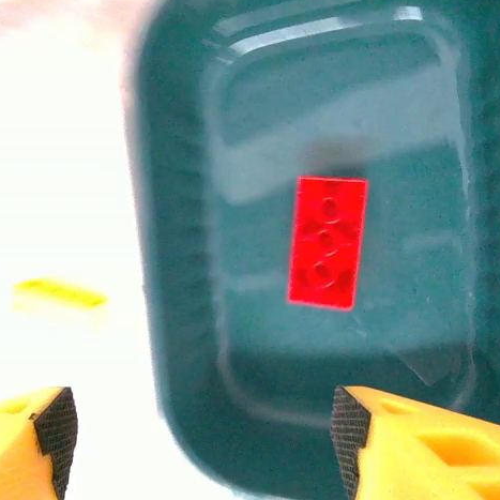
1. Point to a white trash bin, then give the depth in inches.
can't see any white trash bin
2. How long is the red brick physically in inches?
2.6 inches
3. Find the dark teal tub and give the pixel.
(182, 202)
